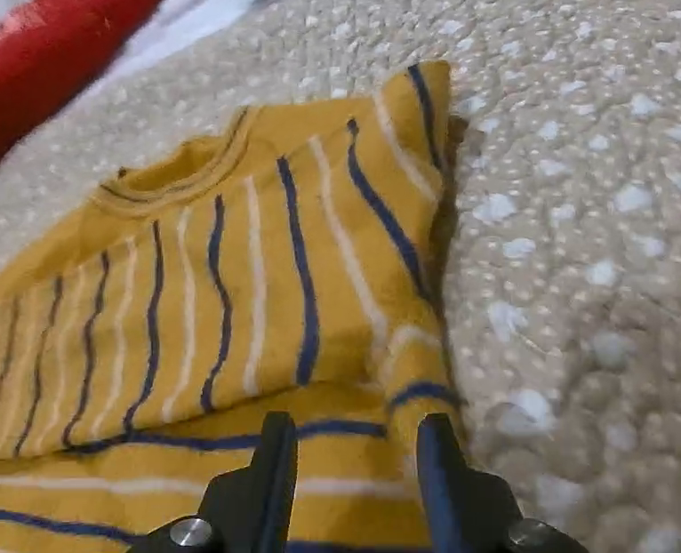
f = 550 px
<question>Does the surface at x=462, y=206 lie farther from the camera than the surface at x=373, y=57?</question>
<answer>no</answer>
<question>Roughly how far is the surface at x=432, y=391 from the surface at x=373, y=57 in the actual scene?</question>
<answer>29.9 centimetres</answer>
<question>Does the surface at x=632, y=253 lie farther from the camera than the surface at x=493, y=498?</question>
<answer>yes</answer>
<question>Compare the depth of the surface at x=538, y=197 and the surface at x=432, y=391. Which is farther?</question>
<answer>the surface at x=538, y=197</answer>
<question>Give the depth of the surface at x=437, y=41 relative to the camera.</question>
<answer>37.3 centimetres</answer>
